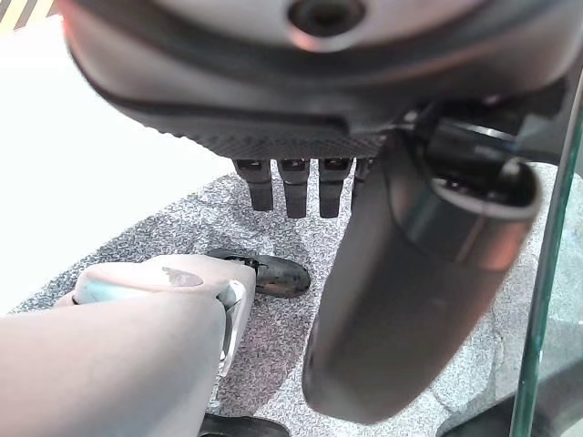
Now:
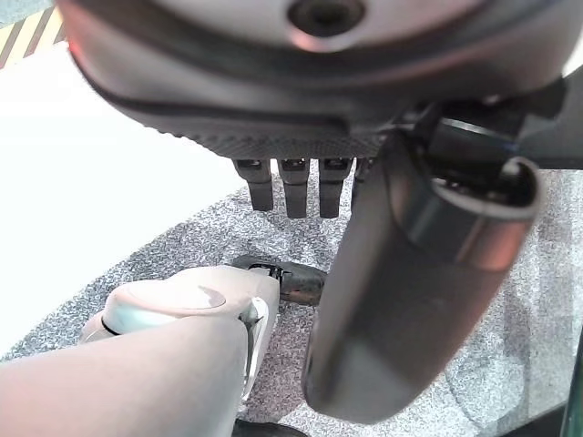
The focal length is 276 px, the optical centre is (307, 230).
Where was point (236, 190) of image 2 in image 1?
[209, 183]
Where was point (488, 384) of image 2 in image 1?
[457, 369]
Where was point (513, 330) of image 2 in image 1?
hidden
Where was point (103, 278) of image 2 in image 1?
[67, 273]
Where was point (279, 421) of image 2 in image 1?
[254, 414]
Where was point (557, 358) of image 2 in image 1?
[520, 342]
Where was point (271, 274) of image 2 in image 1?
[246, 264]
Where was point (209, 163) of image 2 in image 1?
[180, 154]
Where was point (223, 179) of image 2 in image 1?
[196, 171]
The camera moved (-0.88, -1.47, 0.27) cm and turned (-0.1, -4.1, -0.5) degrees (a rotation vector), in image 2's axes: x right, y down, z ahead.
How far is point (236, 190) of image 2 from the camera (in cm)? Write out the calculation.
Match in image 1: (209, 183)
Lens distortion: small
With the camera's turn undone = (209, 183) rotated by (0.1, 4.1, 0.5) degrees = (231, 183)
Parallax in y = 183 - 190 = -7 px, too small to triangulate
Depth ~ 49.9 cm
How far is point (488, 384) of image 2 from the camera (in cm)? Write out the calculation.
Match in image 1: (457, 369)
Lens distortion: small
With the camera's turn undone = (457, 369) rotated by (0.1, 4.1, 0.5) degrees = (482, 376)
Parallax in y = 376 - 384 = -8 px, too small to triangulate
Depth ~ 52.8 cm
